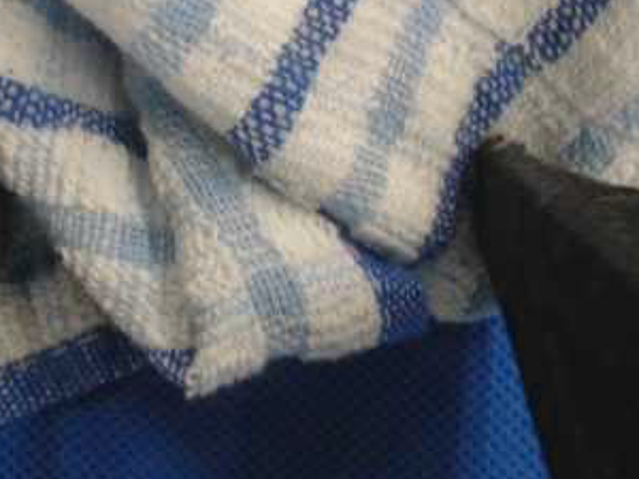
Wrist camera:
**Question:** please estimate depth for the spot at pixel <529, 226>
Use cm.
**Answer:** 14.4 cm

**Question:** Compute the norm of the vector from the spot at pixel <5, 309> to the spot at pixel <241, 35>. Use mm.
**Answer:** 48 mm

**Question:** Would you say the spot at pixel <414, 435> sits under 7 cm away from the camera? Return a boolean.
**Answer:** false

